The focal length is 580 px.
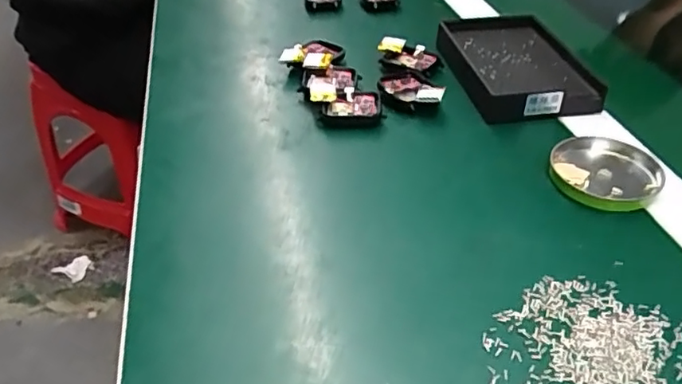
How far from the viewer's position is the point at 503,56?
0.47 meters

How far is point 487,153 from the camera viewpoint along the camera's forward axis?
15.57 inches

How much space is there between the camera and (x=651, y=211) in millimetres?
343

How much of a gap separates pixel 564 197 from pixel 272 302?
0.933ft

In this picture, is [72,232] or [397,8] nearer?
[397,8]

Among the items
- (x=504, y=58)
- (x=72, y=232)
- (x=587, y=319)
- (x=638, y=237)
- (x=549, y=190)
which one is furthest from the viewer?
(x=72, y=232)

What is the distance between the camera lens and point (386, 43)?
18.88 inches

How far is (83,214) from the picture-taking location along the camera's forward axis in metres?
1.28

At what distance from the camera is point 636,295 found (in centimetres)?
28.9

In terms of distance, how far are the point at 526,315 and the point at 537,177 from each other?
0.387 feet

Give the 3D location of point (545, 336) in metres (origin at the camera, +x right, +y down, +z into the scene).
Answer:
(0.096, 0.068, 0.272)

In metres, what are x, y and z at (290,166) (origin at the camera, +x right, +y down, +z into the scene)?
(-0.039, -0.020, 0.451)

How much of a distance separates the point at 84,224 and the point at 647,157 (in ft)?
4.28

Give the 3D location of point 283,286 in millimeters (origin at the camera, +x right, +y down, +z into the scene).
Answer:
(-52, 84, 521)

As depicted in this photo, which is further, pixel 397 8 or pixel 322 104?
pixel 397 8

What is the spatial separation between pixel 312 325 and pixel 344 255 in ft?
0.28

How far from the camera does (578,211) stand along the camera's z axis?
0.35 m

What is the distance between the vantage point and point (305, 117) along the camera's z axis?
17.05 inches

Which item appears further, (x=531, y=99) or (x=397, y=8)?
(x=397, y=8)

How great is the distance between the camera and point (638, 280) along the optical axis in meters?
0.30

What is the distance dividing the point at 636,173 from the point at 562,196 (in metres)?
0.06

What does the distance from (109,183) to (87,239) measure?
1.273 ft

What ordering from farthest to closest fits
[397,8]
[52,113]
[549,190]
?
[52,113] > [397,8] > [549,190]
